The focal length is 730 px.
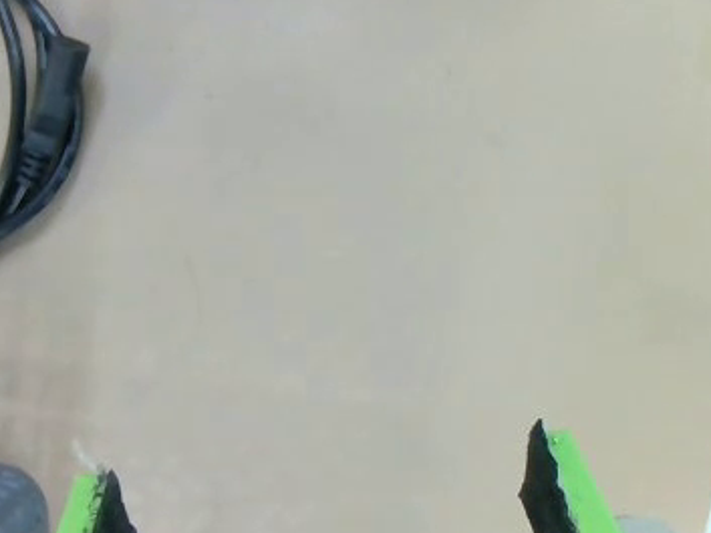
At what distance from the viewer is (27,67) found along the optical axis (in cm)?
28.5

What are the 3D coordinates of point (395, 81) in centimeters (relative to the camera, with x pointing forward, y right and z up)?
(29.5, 1.7, 7.7)

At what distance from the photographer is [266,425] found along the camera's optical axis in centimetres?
29.8

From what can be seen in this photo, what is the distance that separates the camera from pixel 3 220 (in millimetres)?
273

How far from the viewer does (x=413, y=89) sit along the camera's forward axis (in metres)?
0.296

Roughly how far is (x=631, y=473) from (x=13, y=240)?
29.3 centimetres

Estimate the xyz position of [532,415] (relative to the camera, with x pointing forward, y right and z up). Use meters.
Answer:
(0.305, 0.077, -0.064)

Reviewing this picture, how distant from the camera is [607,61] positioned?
300 mm

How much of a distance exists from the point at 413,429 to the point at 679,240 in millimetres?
145

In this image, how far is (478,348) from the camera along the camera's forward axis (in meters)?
0.302

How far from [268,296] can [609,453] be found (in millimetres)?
166

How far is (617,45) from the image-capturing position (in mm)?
300

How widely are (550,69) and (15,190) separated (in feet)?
0.752

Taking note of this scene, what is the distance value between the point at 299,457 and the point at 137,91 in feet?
0.550

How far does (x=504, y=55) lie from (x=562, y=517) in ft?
0.751

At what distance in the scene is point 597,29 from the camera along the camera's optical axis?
0.300m

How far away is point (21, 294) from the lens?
29.0cm

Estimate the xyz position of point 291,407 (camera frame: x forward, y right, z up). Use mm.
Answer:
(298, -27, -58)
